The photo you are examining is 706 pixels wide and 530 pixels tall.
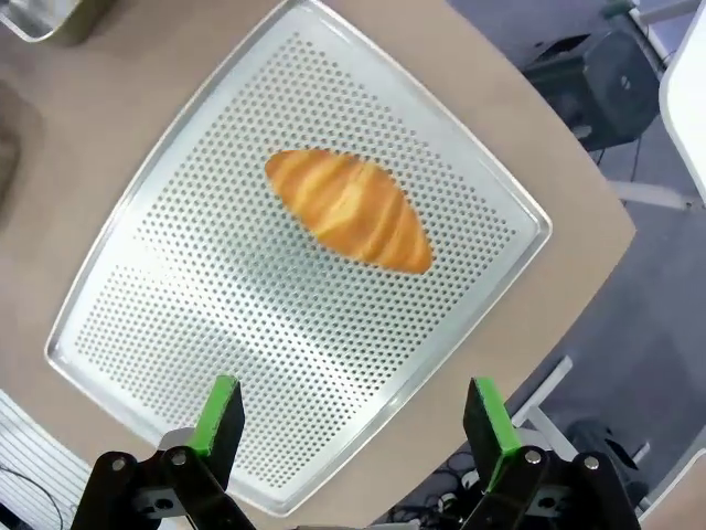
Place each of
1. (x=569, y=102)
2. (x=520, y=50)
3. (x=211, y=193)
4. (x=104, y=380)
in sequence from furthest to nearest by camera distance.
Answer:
(x=520, y=50), (x=569, y=102), (x=104, y=380), (x=211, y=193)

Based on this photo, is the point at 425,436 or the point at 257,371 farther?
the point at 425,436

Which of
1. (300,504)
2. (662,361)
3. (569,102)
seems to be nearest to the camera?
(300,504)

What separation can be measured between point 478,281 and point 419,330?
6.8 centimetres

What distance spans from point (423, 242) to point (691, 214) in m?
1.85

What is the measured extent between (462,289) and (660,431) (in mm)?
2311

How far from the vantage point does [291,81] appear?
288mm

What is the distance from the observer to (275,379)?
34.4 centimetres

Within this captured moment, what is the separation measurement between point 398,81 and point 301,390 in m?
0.28

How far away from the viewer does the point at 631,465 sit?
51.86 inches

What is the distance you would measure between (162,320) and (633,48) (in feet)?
3.91

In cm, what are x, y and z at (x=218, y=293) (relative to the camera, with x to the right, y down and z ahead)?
(-11.3, 1.7, 32.2)

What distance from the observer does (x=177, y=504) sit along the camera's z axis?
82 mm

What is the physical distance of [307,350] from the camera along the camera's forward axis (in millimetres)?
341

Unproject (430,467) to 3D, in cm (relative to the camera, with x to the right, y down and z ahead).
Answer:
(8.3, 20.9, 39.1)

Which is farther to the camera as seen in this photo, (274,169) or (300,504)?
(300,504)

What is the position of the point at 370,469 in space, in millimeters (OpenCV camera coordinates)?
(17, 205, 382)

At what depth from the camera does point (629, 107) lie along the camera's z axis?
0.79 metres

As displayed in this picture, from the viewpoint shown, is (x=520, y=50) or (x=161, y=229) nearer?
(x=161, y=229)

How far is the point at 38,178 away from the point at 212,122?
18.2 cm

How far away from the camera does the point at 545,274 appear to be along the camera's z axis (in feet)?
1.15

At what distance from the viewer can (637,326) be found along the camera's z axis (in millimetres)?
1451

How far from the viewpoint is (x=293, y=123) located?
0.972 feet
